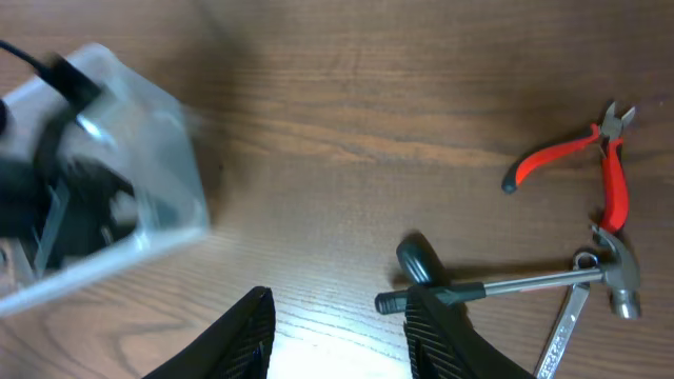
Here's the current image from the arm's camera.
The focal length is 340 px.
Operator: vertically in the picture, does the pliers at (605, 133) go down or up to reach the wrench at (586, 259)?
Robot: down
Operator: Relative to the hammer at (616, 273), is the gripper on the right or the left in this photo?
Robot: left
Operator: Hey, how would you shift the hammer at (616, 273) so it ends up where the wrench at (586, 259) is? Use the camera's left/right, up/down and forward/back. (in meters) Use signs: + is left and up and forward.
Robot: (0.006, 0.005, 0.021)
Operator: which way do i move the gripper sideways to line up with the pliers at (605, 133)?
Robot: right
